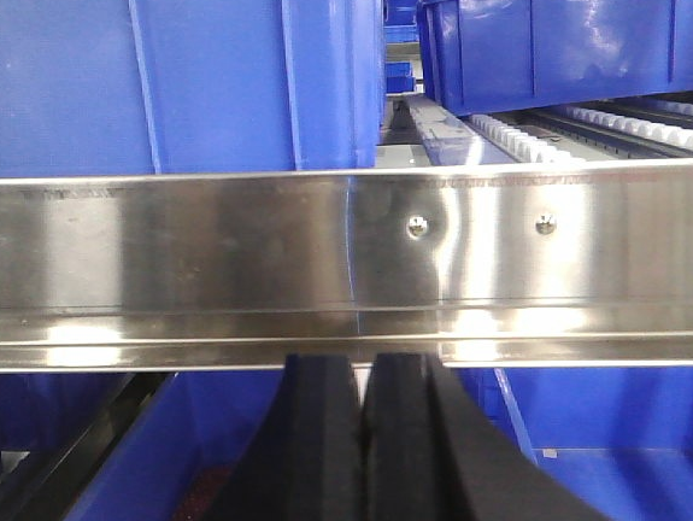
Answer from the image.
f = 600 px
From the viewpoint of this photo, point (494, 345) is 29 centimetres away.
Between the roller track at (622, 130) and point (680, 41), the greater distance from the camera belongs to point (680, 41).
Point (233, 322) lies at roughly 29 centimetres from the camera.
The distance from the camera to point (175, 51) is 26 centimetres.
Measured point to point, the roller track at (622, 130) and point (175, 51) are 56 centimetres apart.
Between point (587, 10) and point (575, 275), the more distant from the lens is point (587, 10).
